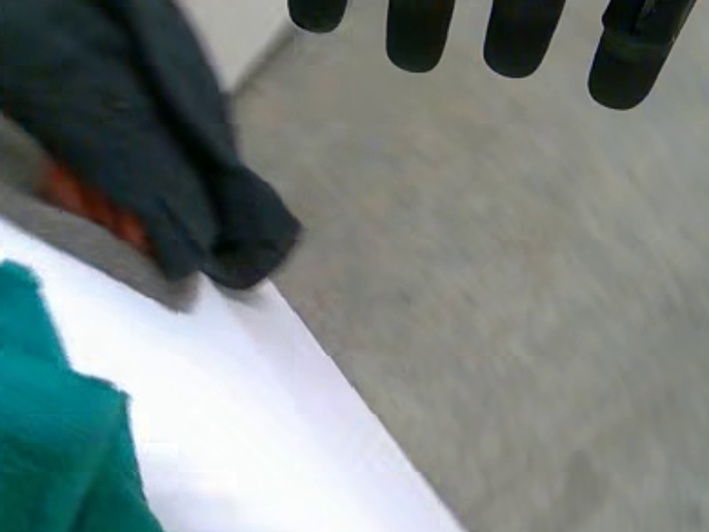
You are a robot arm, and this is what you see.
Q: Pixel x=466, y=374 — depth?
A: Roughly 66.9 centimetres from the viewpoint.
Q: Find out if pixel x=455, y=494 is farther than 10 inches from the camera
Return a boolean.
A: true
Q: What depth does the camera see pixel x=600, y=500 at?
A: Depth: 58.8 centimetres.
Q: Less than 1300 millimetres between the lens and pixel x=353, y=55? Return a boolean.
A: true
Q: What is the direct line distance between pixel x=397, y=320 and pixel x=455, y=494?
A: About 17.6 centimetres.
